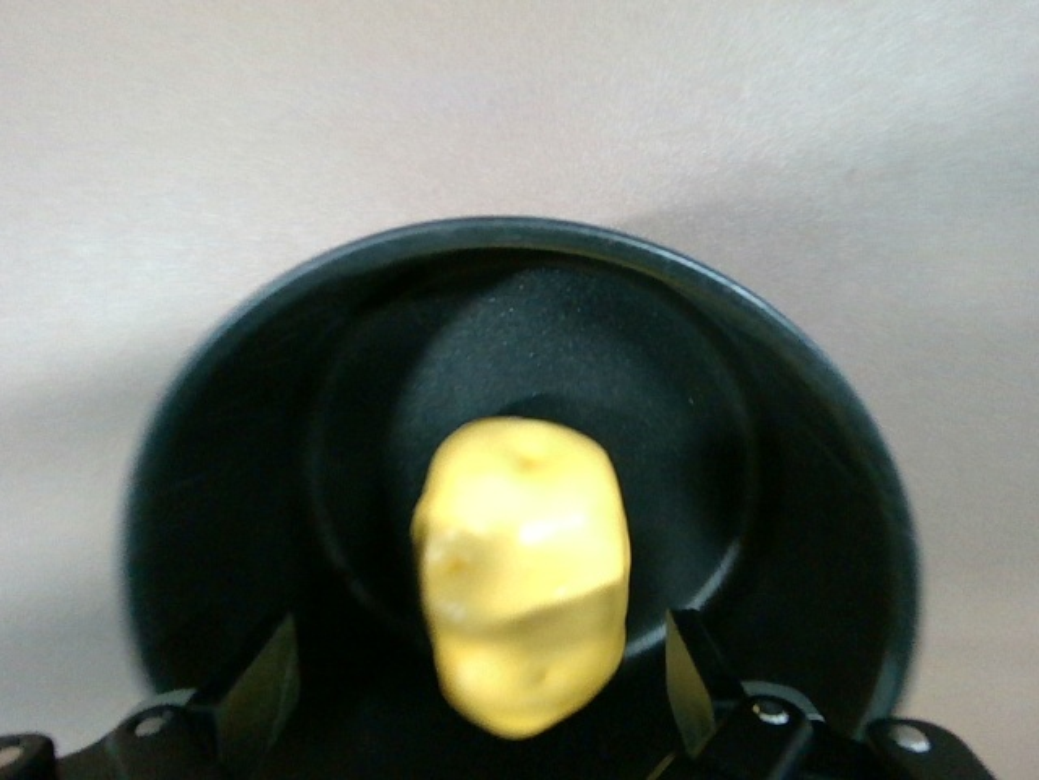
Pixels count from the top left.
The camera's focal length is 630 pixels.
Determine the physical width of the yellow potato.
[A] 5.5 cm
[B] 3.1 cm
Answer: A
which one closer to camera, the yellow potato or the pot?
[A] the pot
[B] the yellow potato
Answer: B
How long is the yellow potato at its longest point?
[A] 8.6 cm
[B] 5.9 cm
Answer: A
